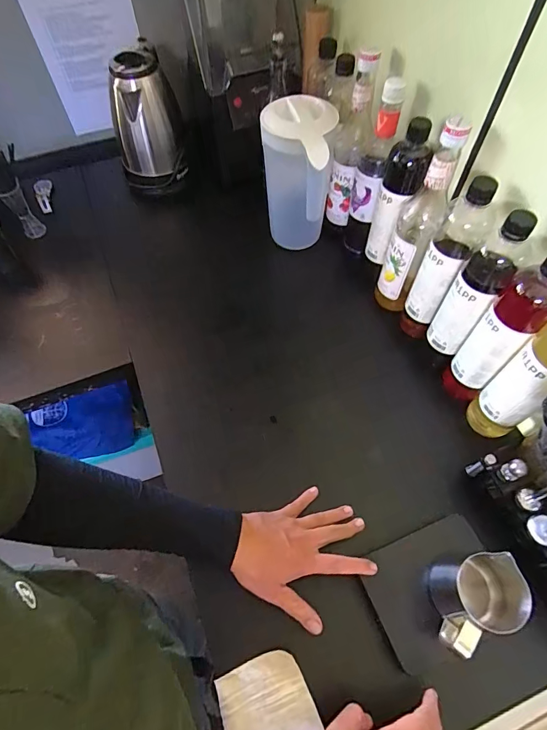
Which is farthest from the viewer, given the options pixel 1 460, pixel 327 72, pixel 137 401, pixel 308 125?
pixel 137 401

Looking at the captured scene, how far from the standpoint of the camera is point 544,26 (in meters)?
0.390

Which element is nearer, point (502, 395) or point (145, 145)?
point (502, 395)

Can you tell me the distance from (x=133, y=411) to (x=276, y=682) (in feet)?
2.510

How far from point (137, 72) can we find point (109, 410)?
746mm

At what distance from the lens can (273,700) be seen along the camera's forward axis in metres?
0.448

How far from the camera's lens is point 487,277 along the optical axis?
0.489 meters

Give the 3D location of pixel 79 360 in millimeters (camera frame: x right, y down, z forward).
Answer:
(-341, -9, 693)

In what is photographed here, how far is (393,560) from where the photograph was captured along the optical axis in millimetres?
512

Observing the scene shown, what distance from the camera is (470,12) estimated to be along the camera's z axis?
0.664m

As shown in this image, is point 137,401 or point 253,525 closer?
point 253,525

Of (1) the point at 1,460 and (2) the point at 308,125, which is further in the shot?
(2) the point at 308,125

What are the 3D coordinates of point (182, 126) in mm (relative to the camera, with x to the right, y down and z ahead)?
(-199, -522, 861)

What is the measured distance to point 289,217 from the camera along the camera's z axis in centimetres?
76.5

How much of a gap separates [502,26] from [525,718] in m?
1.001

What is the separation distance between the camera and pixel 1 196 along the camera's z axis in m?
0.754

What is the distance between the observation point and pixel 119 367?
68.6cm

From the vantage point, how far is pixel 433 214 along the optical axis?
1.824 feet

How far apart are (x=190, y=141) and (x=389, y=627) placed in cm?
99.8

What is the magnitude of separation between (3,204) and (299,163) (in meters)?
0.587

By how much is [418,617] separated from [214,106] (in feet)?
3.110

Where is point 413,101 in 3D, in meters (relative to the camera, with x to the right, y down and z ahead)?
(0.200, -0.378, 0.567)

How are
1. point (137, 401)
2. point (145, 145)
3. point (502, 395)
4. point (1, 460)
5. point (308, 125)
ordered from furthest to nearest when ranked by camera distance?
point (137, 401)
point (145, 145)
point (308, 125)
point (502, 395)
point (1, 460)
